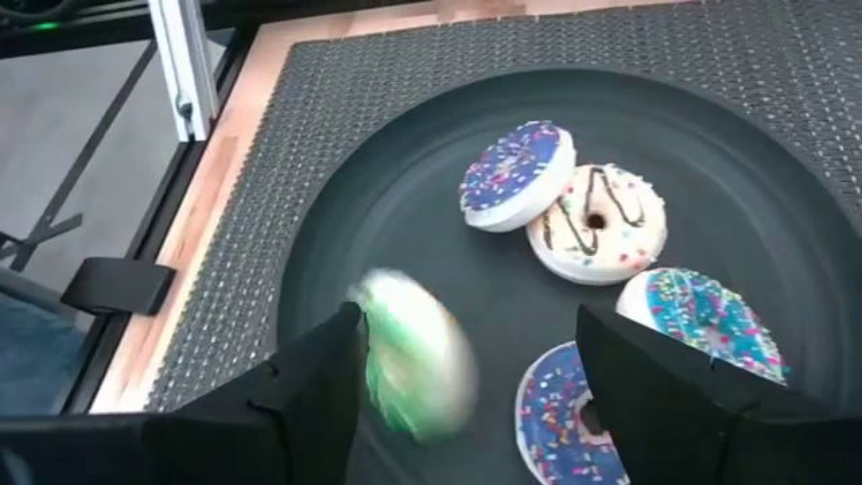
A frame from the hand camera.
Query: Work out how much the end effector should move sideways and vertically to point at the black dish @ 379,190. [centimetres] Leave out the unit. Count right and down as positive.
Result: -3.3, -1.2
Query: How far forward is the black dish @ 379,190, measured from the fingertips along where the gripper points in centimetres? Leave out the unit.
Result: 8.8
